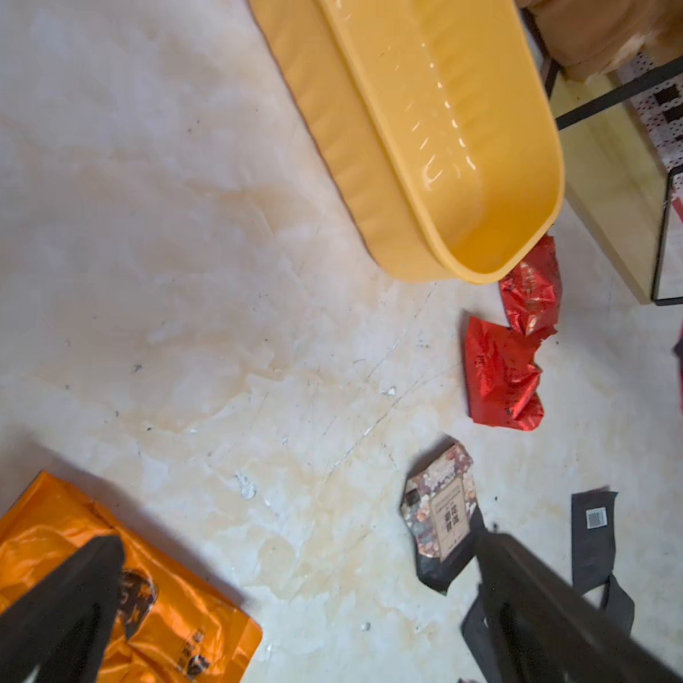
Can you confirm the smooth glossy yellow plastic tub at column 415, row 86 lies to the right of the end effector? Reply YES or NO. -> YES
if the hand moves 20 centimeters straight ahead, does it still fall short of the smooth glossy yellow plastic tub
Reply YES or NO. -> YES
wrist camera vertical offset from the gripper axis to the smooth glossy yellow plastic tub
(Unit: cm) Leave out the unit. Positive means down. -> -11.6
